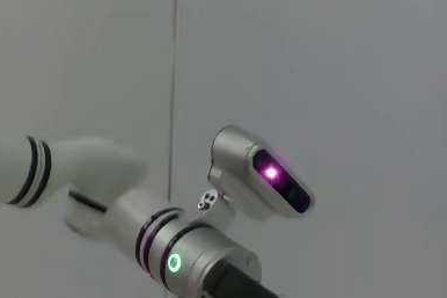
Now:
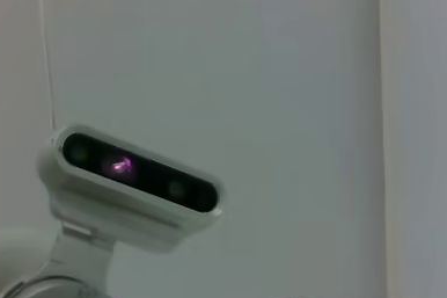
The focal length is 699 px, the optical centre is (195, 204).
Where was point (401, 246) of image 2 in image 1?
out of view
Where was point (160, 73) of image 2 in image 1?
[272, 96]
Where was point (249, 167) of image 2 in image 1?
[345, 191]
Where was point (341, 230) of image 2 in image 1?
[427, 261]
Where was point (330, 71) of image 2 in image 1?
[432, 110]
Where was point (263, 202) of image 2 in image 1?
[355, 225]
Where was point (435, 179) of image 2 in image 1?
out of view
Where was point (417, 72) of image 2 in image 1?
out of view
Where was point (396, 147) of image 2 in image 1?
out of view
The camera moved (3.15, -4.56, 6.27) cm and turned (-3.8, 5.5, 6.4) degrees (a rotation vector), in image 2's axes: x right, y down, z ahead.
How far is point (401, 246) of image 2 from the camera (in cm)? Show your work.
Match in image 1: out of view, so can't triangulate
Estimated depth ≈ 80.3 cm
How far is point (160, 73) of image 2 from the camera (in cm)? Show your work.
Match in image 1: (272, 96)
Lens distortion: small
Corrected for the turn = (272, 96) rotated by (3.8, -5.5, -6.4) degrees = (190, 44)
Shift in x = 190 − 160 = 30 px
Pixels from centre = 190 − 195 = -5 px
Depth = (focal length × move right − pixels from centre × move ahead) ÷ shift = (699 × 3.15 − (-5) × 6.27) ÷ 30 = (2201.85 − (-31.35)) ÷ 30 = 2233.2 ÷ 30 = 74.4 cm
